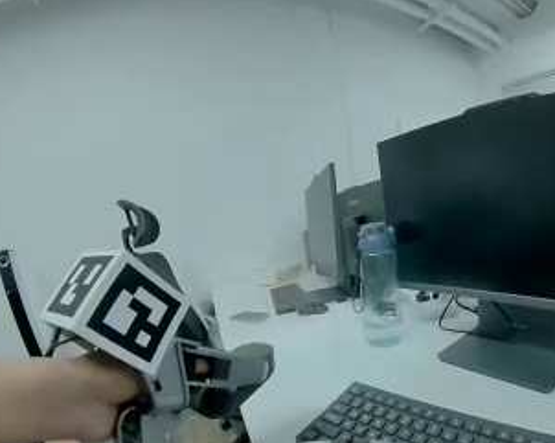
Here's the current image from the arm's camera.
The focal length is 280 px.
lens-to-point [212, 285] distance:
1.71 metres
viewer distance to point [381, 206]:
1.14 metres
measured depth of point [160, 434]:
0.18 metres
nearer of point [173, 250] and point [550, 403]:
Point [550, 403]
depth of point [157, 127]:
1.75 metres
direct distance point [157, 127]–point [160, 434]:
1.84 metres
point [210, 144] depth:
1.82 metres
